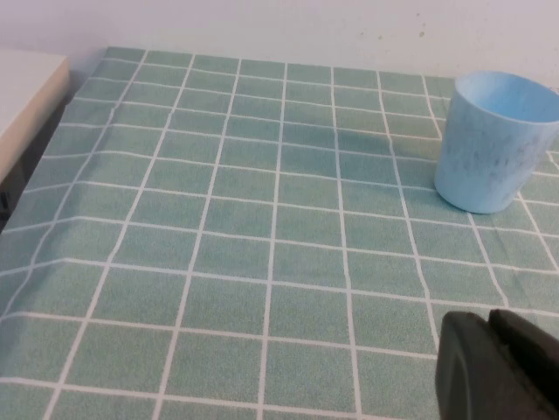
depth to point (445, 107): 560 mm
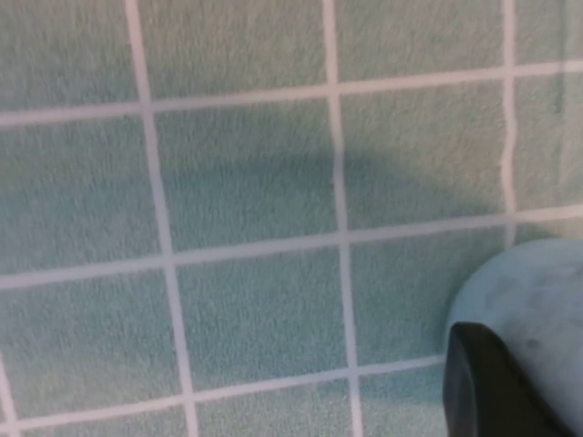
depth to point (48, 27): 123 mm
